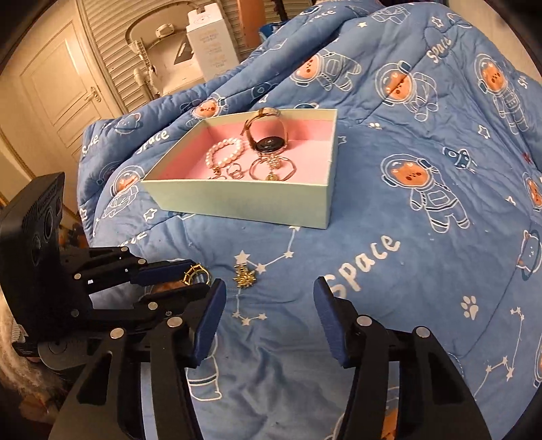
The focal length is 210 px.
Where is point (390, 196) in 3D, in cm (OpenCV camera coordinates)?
(11.4, -3.0, 17.3)

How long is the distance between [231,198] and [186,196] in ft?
0.18

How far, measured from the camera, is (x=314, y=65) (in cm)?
24.4

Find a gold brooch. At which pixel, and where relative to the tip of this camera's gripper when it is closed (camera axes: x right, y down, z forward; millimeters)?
[245, 277], offset (-21, 2, 28)

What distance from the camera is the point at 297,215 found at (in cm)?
16.6

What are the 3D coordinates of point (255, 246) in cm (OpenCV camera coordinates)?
(-1.3, 1.5, 17.5)

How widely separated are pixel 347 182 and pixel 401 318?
13.9 cm

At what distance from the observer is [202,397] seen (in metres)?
0.10

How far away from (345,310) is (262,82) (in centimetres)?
36.5

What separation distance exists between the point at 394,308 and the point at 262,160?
0.699 ft

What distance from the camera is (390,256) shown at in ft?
0.46

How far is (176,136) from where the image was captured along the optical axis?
319 mm

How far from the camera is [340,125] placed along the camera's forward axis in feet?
0.88

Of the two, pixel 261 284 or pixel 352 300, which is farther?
pixel 261 284

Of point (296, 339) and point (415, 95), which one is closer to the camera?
point (296, 339)

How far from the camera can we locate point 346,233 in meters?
0.16

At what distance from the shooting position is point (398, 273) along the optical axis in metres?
0.13

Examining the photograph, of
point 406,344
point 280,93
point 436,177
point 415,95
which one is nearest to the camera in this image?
point 406,344
